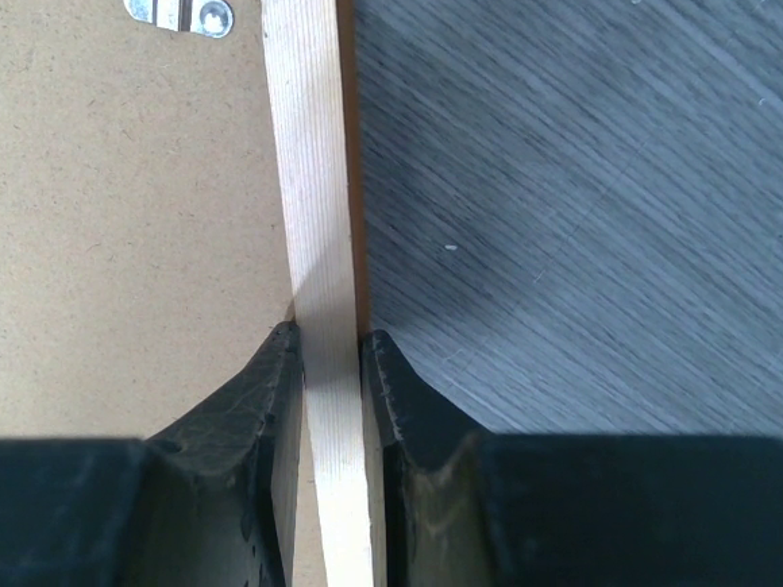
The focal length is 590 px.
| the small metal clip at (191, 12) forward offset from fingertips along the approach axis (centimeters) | 3.6 |
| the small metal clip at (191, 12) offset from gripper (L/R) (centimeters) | 2.9 left |
